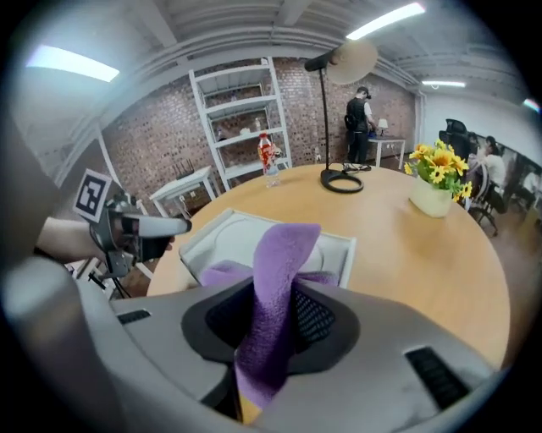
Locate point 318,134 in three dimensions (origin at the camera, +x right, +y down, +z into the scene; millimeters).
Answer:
(946, -1582, 2249)

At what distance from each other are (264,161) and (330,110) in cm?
272.0

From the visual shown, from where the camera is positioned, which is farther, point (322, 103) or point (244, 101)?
point (322, 103)

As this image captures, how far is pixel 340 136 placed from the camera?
7.737 ft

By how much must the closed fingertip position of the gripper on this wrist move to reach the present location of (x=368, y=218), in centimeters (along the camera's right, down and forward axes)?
(24.4, -3.8, 16.2)

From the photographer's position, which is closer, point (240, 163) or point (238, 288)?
point (238, 288)

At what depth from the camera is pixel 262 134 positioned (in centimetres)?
45.5

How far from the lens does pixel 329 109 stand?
2032 millimetres

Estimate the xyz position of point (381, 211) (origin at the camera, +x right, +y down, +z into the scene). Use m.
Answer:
(0.289, -0.004, 0.276)

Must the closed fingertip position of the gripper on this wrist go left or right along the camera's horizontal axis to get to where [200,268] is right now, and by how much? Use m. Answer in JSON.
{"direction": "left", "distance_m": 0.099}

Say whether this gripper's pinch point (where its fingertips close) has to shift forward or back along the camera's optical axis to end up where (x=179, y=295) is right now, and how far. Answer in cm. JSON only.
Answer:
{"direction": "back", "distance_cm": 5.0}

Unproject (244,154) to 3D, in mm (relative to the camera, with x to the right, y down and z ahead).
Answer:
(-490, -1045, 2146)

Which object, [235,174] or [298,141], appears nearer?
[235,174]

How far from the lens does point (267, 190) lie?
0.532 metres

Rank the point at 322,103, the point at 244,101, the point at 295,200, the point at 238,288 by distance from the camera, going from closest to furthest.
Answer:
the point at 238,288
the point at 295,200
the point at 244,101
the point at 322,103

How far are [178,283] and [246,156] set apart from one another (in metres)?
2.285

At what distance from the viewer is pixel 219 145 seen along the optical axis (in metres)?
1.399

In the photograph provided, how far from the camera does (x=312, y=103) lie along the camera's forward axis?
1931mm

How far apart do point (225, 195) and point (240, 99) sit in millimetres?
2092

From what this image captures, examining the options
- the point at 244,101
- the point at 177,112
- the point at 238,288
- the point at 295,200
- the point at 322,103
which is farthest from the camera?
the point at 322,103

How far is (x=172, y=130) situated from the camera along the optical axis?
1.614 m

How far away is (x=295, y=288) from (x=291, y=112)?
267.9 centimetres

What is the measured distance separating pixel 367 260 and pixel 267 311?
8.08 inches

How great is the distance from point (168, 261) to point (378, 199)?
642 mm

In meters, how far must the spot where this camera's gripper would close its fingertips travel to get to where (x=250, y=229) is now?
0.118

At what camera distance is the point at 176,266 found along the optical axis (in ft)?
0.888

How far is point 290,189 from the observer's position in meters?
0.497
